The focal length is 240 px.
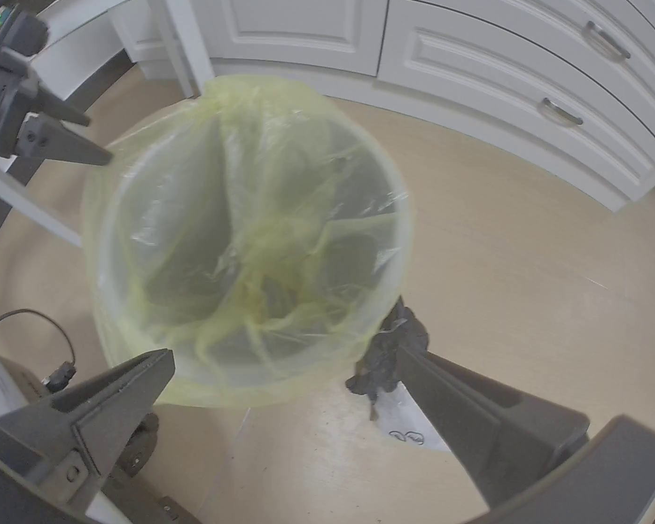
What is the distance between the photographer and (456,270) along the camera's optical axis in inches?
15.84

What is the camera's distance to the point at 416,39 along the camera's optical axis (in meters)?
0.340

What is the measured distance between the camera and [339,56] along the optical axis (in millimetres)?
413

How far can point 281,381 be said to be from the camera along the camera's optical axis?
0.121 metres

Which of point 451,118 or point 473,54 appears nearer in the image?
point 473,54

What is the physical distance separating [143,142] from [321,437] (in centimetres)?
41.3

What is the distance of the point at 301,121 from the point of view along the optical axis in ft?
0.557

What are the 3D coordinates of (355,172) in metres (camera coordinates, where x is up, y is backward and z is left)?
(0.065, -0.173, -0.022)

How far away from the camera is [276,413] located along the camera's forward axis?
0.317 meters

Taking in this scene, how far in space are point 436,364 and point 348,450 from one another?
1.063 ft

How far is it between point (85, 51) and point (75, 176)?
537 millimetres

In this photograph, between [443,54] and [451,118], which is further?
[451,118]

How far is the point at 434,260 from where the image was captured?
40.7cm

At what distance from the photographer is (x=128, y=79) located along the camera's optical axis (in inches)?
22.39

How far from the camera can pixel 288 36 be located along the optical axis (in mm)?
391

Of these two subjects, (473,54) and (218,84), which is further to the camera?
(473,54)

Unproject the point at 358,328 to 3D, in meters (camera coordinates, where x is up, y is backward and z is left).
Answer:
(-0.035, -0.131, -0.017)

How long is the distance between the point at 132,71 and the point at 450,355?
1325 mm

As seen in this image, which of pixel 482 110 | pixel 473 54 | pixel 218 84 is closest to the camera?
pixel 218 84

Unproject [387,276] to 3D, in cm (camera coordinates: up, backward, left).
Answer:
(-0.8, -14.1, -3.5)

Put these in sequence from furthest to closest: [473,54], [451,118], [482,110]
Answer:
[451,118]
[482,110]
[473,54]

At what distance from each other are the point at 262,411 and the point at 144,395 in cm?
30.5

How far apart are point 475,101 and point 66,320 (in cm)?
95.6
